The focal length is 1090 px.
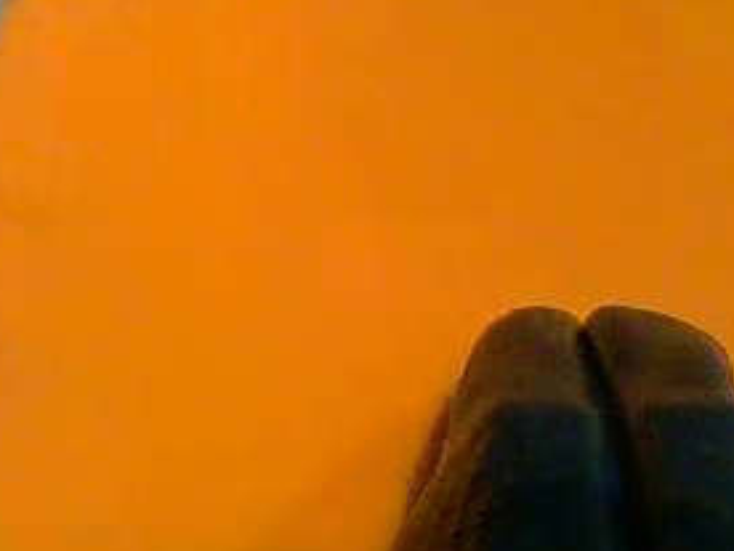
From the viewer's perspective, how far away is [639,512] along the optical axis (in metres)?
0.065

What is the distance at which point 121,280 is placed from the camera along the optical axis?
0.356ft

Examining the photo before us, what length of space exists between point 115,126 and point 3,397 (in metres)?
0.029

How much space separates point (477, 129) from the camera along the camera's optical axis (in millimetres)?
118

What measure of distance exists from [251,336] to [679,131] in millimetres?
53

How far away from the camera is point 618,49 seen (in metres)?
0.123

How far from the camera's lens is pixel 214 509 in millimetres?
99

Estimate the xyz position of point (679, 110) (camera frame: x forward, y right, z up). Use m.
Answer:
(0.120, 0.036, 0.019)

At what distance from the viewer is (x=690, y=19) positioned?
0.124 meters

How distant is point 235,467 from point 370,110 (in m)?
0.041

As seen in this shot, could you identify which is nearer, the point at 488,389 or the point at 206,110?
the point at 488,389

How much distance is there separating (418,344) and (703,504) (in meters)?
0.047

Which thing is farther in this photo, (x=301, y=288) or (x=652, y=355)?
(x=301, y=288)

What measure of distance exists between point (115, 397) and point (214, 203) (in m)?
0.022

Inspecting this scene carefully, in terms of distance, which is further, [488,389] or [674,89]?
[674,89]

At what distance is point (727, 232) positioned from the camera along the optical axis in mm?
114

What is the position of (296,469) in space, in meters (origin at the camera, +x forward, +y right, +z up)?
(0.101, -0.006, -0.018)

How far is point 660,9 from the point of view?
12.4 cm

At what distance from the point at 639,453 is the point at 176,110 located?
0.067m

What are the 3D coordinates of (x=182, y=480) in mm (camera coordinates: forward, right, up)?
(100, -16, -19)

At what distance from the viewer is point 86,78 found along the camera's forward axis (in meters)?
0.116
